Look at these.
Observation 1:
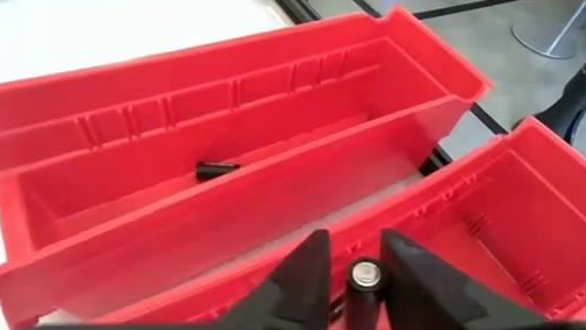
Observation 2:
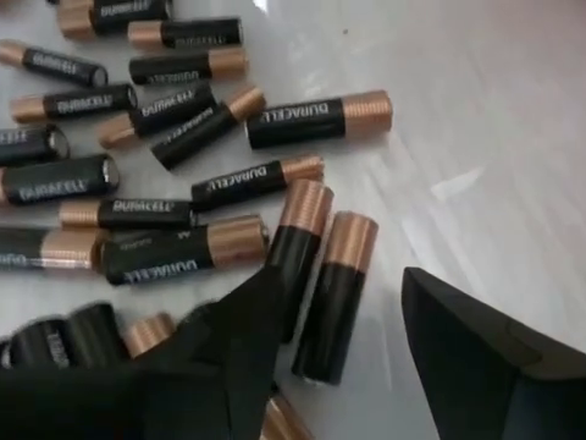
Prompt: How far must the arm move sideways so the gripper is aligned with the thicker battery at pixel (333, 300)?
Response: Approximately 0.3 cm left.

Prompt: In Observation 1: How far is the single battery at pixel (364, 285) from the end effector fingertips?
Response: Around 1.5 cm to the single battery at pixel (364, 285).

